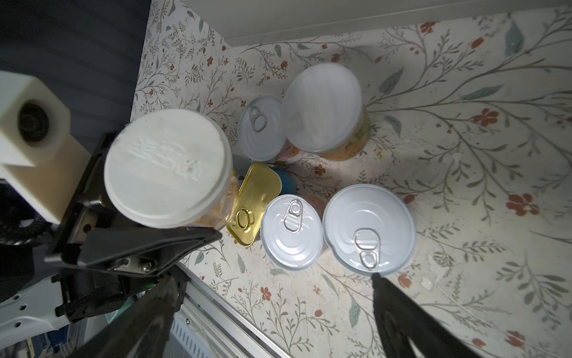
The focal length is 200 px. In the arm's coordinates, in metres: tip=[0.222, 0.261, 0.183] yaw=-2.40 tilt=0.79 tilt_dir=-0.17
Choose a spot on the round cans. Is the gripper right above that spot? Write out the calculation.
Round cans: pixel (290, 230)
Spot straight below the gripper: (335, 244)
Error right in the picture ~ -0.047 m
Error up in the picture ~ 0.009 m
Picture right, in the arm's axes = (cos(yaw), sin(yaw)) = (cos(-2.40), sin(-2.40)) = (-0.737, -0.675)
Picture up, in the arm's axes = (-sin(yaw), cos(yaw)) = (0.675, -0.737)
Move = error right * picture right + error up * picture up = -0.047 * (-0.737, -0.675) + 0.009 * (0.675, -0.737) = (0.041, 0.025) m
Target = tip + move = (0.222, 0.261) + (0.041, 0.025) = (0.263, 0.286) m
Length of the move = sqrt(0.041**2 + 0.025**2) = 0.048 m
Lined up (within 0.02 m)? 0.048 >= 0.02, so no
